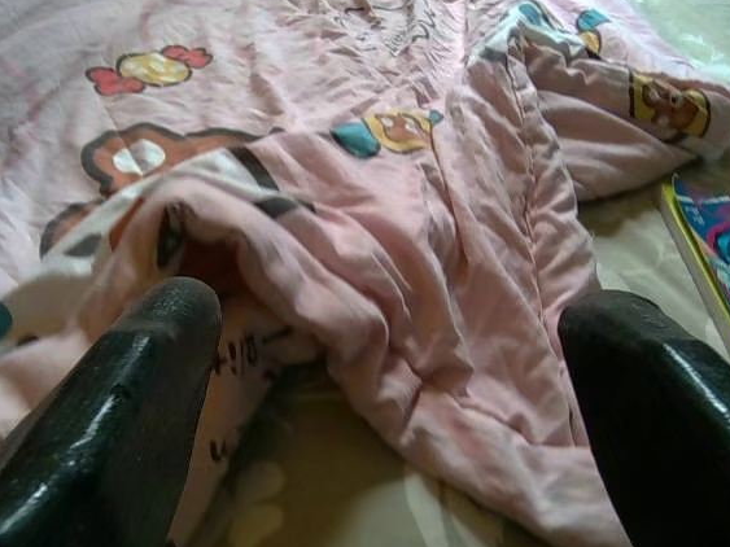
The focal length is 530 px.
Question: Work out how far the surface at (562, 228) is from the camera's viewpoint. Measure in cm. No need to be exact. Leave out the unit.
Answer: 34

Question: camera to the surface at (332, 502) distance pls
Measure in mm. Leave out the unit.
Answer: 246

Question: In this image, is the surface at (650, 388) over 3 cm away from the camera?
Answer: yes

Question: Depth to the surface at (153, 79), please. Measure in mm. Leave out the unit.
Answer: 480

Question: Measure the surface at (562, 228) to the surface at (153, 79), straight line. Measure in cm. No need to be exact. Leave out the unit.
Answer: 38

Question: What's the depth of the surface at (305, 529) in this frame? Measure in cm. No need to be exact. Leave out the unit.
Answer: 24

